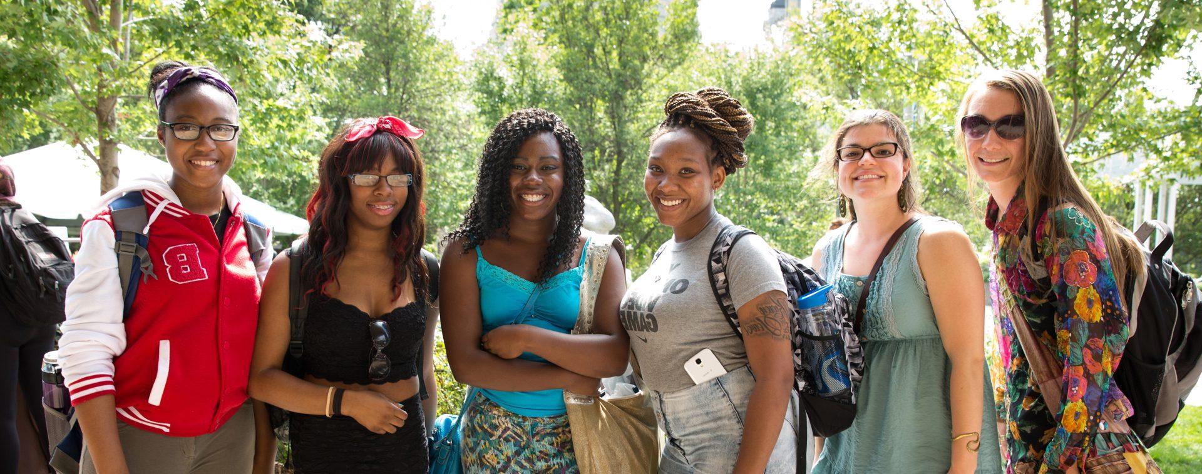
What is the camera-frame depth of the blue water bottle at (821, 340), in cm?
239.6
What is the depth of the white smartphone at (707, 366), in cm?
239.6
